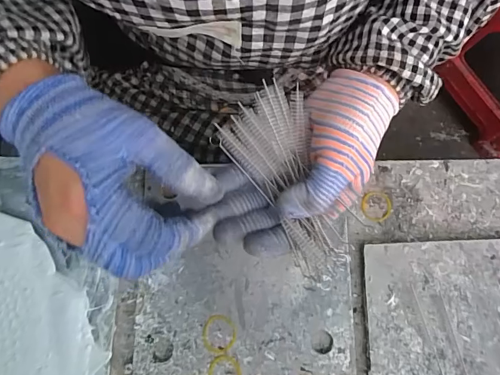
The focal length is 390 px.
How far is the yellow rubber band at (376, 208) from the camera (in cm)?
39.0
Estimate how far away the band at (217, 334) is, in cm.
34.1
